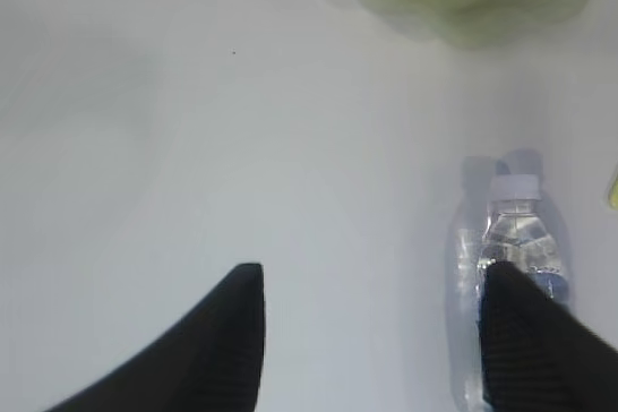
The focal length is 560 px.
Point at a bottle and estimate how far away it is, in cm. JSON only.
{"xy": [516, 237], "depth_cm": 37.3}
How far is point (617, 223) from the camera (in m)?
0.414
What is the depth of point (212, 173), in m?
0.416
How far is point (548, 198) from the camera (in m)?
0.415
